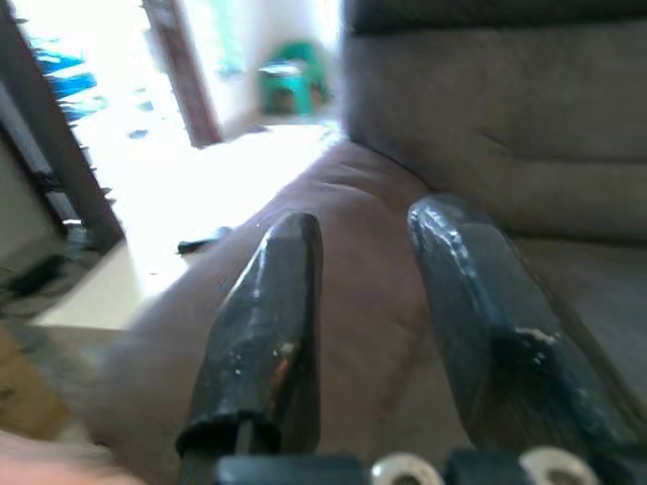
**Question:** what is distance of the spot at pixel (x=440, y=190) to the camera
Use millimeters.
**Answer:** Looks like 632 mm.

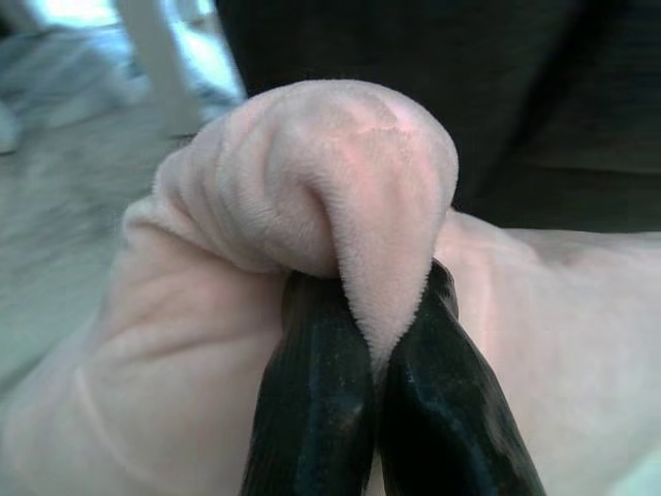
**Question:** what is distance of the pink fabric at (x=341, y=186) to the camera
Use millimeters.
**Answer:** Looks like 61 mm.

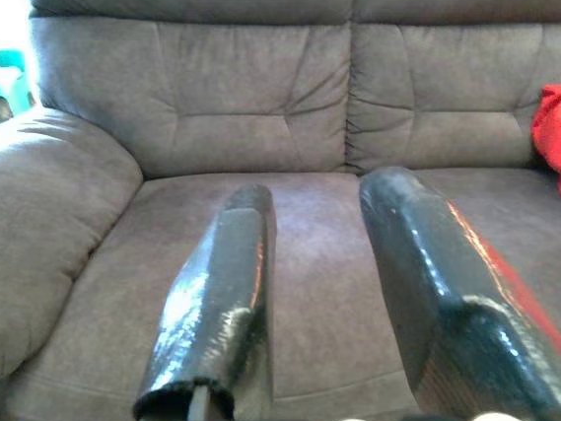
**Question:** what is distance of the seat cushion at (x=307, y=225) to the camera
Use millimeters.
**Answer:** Looks like 586 mm.

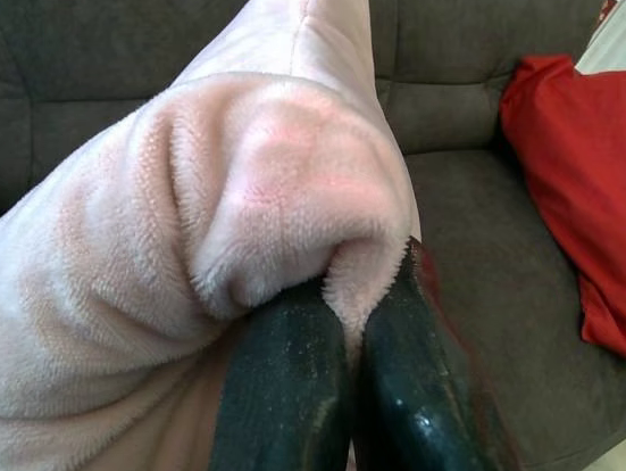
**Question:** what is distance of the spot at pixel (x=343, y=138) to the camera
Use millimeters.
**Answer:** Looks like 69 mm.

